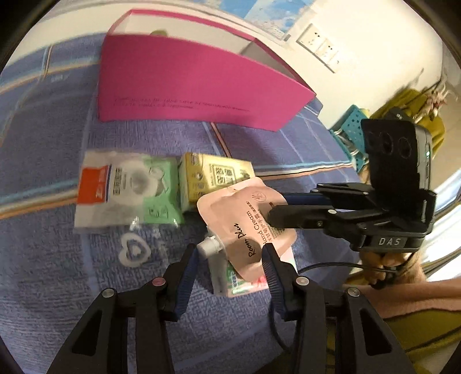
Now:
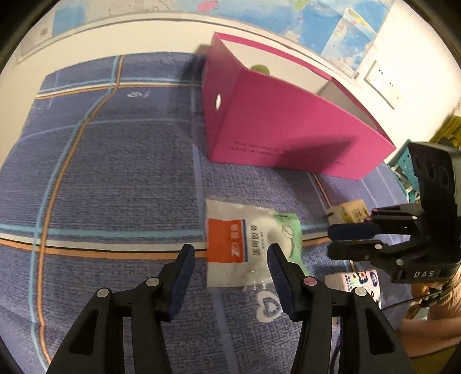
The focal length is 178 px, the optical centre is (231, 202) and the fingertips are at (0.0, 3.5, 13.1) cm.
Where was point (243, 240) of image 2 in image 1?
[106, 183]
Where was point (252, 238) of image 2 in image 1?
[115, 180]
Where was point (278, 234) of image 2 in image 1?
[143, 175]
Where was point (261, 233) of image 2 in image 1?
[124, 175]
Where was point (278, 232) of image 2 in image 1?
[144, 173]
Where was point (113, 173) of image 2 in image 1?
[25, 143]
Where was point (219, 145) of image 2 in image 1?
[103, 102]
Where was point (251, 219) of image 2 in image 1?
[118, 164]
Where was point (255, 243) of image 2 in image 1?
[116, 184]
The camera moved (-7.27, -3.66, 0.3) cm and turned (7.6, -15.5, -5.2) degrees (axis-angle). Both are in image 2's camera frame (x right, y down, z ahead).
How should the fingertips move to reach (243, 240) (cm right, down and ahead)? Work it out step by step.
Match in image 1: (106, 183)
Lens distortion: too large to triangulate
Depth by eye ≈ 13.9 cm
Right of the camera = (x - centre x) × depth / focal length = (243 - 231) × 13.9 / 178 = 0.9 cm
Down from the camera = (y - centre y) × depth / focal length = (240 - 202) × 13.9 / 178 = 3.0 cm
Offset = (right, down, depth) - fingertips = (0.9, 3.0, 13.9) - (0.0, 3.5, 13.1) = (0.9, -0.5, 0.8) cm
Between the fingers? maybe
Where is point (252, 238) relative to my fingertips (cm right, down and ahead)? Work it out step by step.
Match in image 1: (115, 180)
Lens distortion: too large to triangulate
Depth by eye ≈ 14.1 cm
Right of the camera = (x - centre x) × depth / focal length = (252 - 231) × 14.1 / 178 = 1.7 cm
Down from the camera = (y - centre y) × depth / focal length = (238 - 202) × 14.1 / 178 = 2.9 cm
Offset = (right, down, depth) - fingertips = (1.7, 2.9, 14.1) - (0.0, 3.5, 13.1) = (1.7, -0.6, 1.0) cm
Between the fingers? maybe
